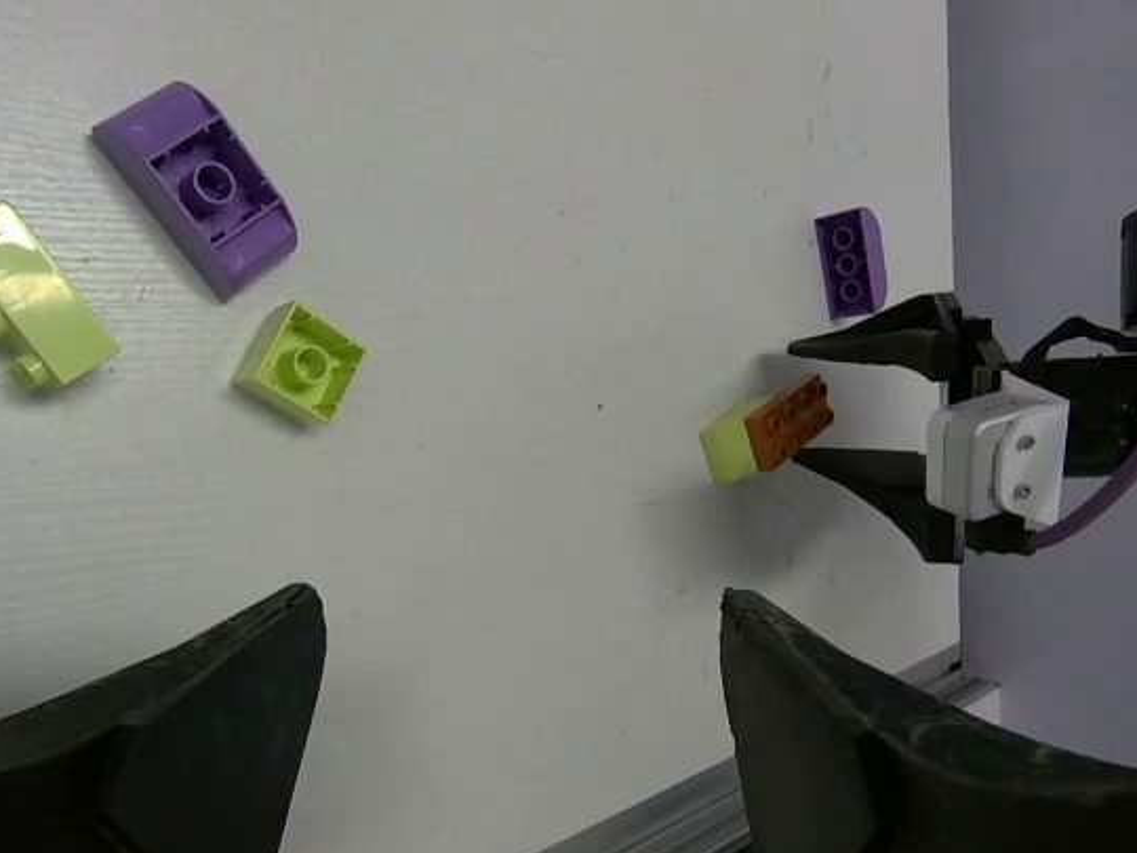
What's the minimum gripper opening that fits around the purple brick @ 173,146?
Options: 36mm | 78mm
36mm
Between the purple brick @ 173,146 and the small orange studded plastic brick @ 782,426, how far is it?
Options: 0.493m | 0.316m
0.316m
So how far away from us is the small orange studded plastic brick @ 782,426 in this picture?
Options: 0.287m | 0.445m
0.445m
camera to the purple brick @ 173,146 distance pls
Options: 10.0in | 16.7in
10.0in
